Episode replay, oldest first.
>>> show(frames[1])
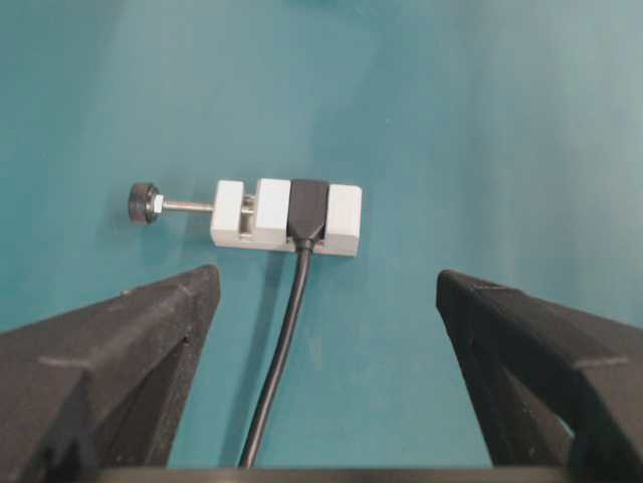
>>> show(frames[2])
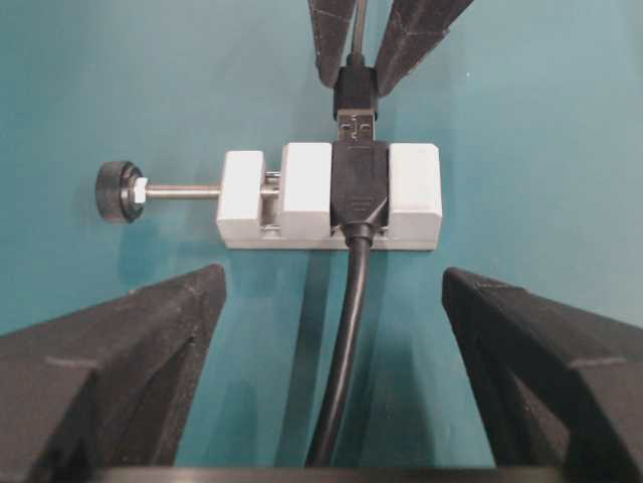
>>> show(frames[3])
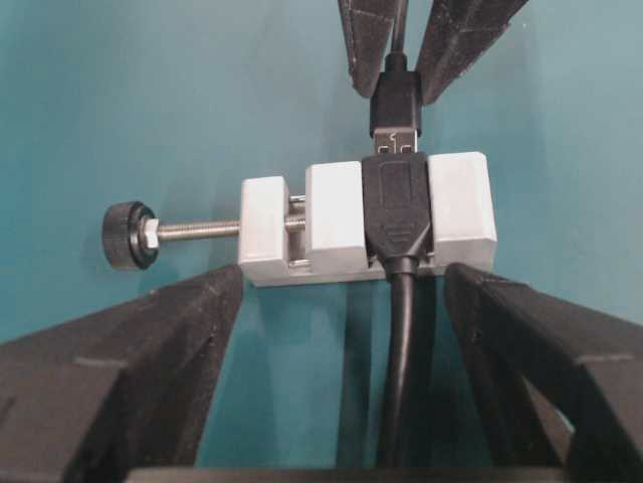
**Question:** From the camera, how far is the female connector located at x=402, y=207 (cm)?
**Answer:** It's roughly 15.8 centimetres from the lens.

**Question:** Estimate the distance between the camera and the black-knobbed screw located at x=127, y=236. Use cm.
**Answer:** It's roughly 16.5 centimetres from the lens.

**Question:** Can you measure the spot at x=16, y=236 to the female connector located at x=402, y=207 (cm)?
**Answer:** I get 11.9 centimetres.

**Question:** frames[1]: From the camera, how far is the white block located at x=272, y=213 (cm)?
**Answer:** Close to 26.3 centimetres.

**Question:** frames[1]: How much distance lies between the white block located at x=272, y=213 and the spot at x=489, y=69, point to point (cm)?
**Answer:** I'd say 15.1 centimetres.

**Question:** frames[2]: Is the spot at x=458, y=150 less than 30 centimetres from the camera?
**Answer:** yes

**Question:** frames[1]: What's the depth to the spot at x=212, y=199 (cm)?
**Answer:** Around 29.6 centimetres.

